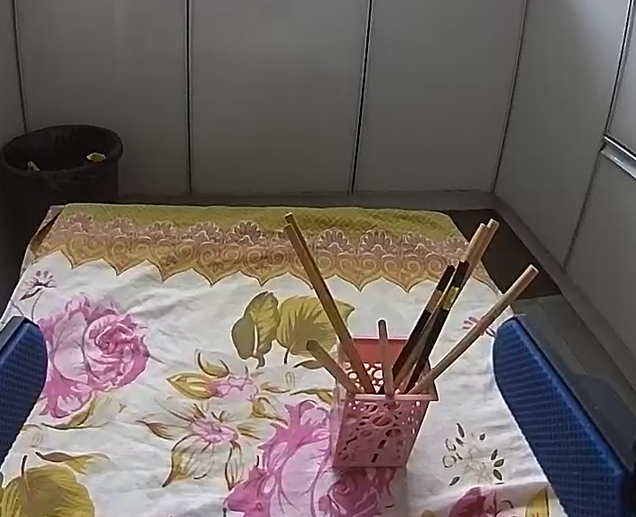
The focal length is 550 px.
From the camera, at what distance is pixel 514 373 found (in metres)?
0.108

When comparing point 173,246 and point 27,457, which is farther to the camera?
point 173,246

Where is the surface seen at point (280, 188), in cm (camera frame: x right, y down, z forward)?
(-9.1, -17.1, 134.8)

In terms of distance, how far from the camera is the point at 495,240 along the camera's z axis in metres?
1.376

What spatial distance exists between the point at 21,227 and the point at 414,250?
0.757 m

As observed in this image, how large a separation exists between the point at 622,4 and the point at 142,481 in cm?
106.9

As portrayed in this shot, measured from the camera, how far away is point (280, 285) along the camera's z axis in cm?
68.2

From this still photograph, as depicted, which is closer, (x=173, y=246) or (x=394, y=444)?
(x=394, y=444)

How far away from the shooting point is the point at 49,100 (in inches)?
43.77

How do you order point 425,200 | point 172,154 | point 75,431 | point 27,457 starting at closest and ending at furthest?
1. point 27,457
2. point 75,431
3. point 172,154
4. point 425,200

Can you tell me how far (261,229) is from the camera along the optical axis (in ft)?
2.520

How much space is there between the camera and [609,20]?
2.950ft

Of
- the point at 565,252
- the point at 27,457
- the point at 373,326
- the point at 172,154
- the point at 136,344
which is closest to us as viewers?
the point at 27,457

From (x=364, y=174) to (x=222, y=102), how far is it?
40.1 centimetres

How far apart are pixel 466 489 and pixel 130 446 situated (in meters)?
0.302

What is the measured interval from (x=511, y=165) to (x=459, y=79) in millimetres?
272

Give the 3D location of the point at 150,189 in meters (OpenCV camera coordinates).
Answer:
(-0.404, -0.161, 1.284)

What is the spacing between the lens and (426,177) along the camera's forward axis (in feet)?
4.617

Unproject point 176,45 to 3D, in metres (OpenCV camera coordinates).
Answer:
(-0.304, -0.456, 1.098)

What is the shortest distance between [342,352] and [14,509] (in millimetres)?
314

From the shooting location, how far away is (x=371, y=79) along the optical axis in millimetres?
1226

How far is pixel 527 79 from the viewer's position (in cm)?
123.2

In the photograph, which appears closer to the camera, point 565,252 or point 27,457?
point 27,457
